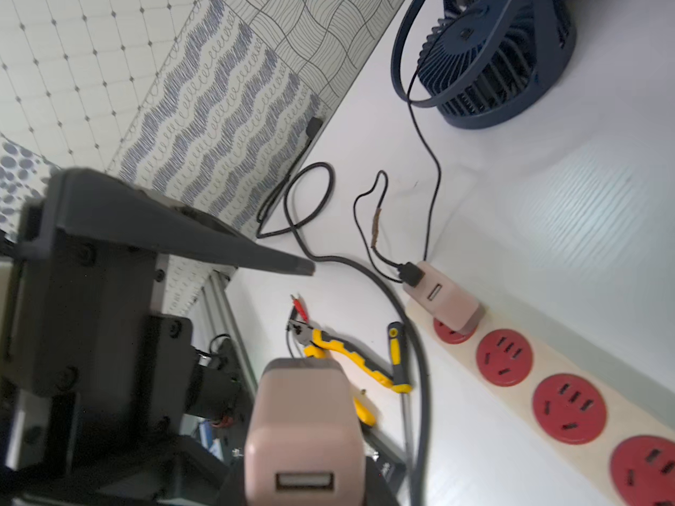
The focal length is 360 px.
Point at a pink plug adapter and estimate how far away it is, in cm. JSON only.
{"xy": [436, 292], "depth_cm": 25.1}
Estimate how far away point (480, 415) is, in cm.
27.1
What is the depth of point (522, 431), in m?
0.248
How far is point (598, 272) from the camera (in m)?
0.249
